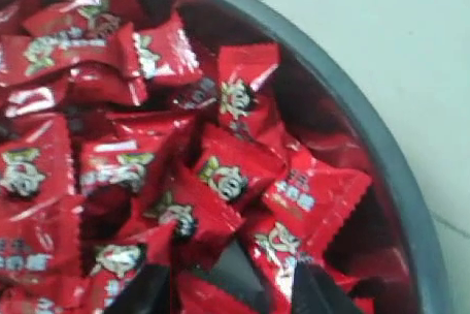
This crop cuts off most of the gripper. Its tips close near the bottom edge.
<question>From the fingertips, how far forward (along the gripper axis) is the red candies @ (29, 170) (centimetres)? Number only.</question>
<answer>3.4</answer>
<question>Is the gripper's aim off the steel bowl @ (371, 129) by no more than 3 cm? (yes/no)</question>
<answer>no</answer>
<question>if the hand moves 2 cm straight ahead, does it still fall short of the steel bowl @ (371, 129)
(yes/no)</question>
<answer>yes</answer>
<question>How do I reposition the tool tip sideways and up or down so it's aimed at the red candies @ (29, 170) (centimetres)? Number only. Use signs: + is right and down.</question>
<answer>-5.7, -1.9</answer>
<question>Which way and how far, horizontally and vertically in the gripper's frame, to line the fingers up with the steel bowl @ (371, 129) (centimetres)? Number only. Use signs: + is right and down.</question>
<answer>4.1, -3.0</answer>
